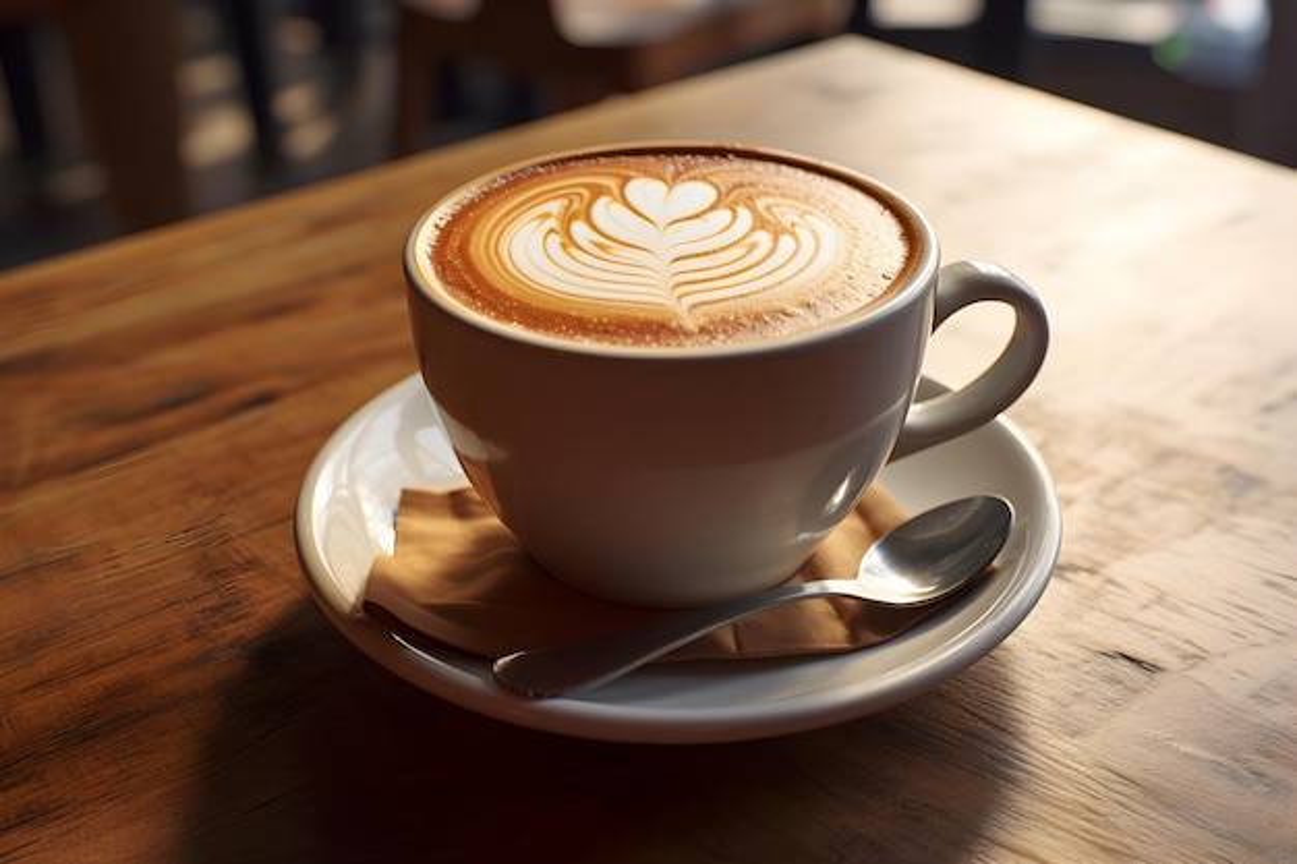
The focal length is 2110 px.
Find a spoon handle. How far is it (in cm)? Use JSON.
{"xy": [641, 643], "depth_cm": 40.6}
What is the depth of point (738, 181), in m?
0.48
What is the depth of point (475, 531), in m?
0.46
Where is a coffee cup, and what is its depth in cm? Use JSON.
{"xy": [690, 355], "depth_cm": 39.4}
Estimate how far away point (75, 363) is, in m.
0.57
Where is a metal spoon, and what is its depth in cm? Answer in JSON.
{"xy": [879, 579], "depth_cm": 43.3}
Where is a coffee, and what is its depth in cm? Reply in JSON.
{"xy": [670, 249], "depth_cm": 44.4}
